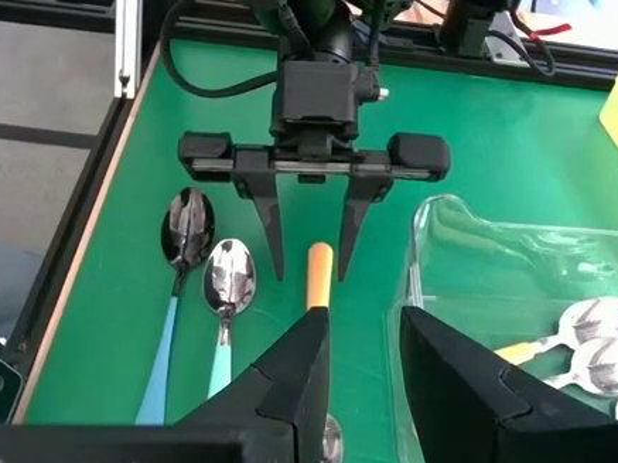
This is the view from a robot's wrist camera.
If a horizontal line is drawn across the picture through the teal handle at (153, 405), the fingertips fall above it.
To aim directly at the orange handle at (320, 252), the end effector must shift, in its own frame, down.
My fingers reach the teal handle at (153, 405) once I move 12.3 centimeters left, 13.7 centimeters down and 14.1 centimeters forward.
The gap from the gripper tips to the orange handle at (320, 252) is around 25.8 centimeters.
